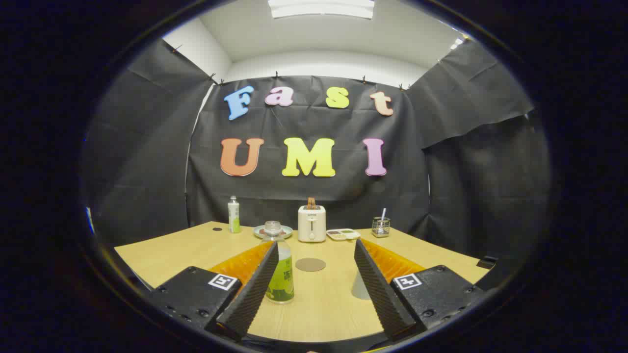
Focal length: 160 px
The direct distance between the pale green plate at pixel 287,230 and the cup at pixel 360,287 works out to 567 mm.
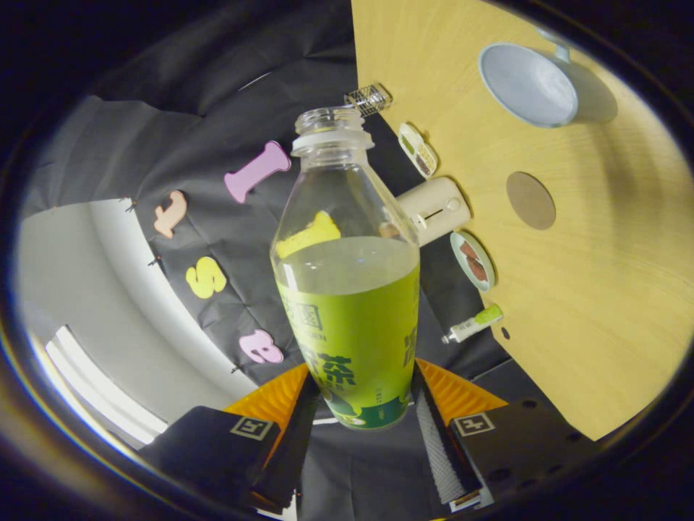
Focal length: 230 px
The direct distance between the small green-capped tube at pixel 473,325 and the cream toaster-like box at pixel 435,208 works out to 418 mm.
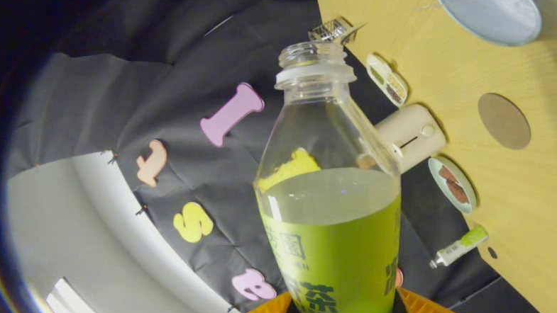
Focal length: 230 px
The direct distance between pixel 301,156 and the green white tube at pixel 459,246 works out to 728 mm.
